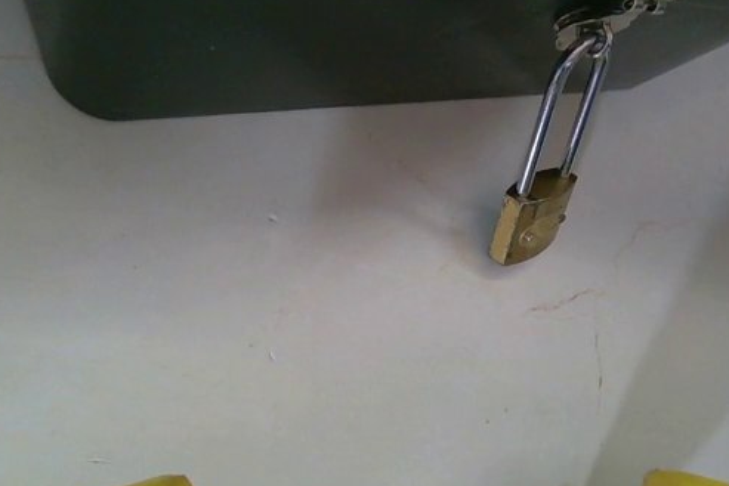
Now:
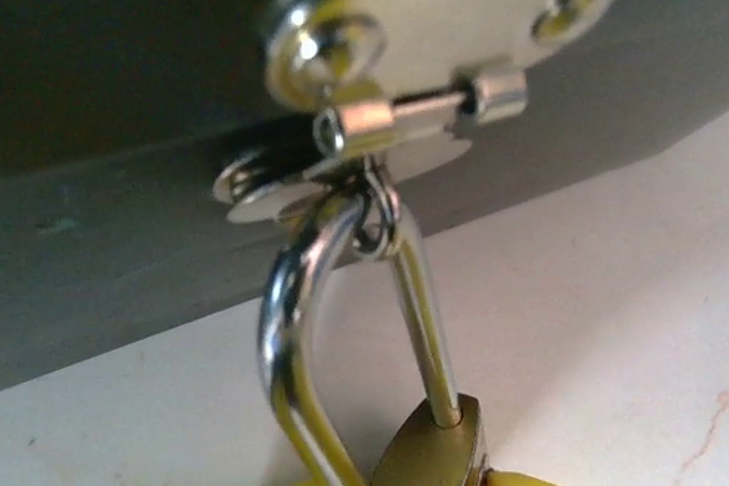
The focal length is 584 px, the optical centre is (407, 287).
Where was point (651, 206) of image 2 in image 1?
[619, 116]
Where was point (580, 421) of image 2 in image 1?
[578, 210]
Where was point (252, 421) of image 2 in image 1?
[448, 158]
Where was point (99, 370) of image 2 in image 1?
[391, 111]
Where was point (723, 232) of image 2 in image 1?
[650, 142]
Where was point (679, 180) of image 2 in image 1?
[633, 107]
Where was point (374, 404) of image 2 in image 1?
[496, 168]
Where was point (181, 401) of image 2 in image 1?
[421, 138]
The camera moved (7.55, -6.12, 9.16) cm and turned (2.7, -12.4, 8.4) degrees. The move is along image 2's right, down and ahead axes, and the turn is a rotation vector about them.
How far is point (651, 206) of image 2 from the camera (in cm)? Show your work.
Same point in image 1: (619, 116)
Lens distortion: small
With the camera's turn undone = (619, 116) rotated by (-2.7, 12.4, -8.4) degrees = (742, 88)
Parallax in y = 88 - 206 = -118 px
Pixels from centre = 88 - 287 = -199 px
Depth = (focal length * move down - pixels from centre * move ahead) / parallax = (584 * (-6.12) - (-199) * 9.16) / (-118) = (-3574.08 - (-1822.84)) / (-118) = -1751.24 / (-118) = 14.8 cm
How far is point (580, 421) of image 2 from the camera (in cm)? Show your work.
Same point in image 1: (578, 210)
Lens distortion: small
With the camera's turn undone = (578, 210) rotated by (-2.7, 12.4, -8.4) degrees = (712, 196)
Parallax in y = 196 - 421 = -225 px
Pixels from centre = 196 - 287 = -91 px
Depth = (focal length * move down - pixels from centre * move ahead) / parallax = (584 * (-6.12) - (-91) * 9.16) / (-225) = (-3574.08 - (-833.56)) / (-225) = -2740.52 / (-225) = 12.2 cm
